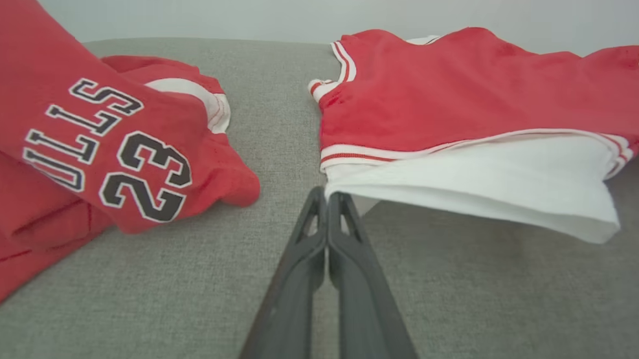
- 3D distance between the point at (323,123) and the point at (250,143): 2.0 inches
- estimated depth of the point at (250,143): 8.2 inches
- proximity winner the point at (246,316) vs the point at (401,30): The point at (246,316)
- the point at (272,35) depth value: 20.5 inches
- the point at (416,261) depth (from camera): 6.2 inches
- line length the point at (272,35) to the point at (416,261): 18.8 inches
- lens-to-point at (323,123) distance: 8.4 inches
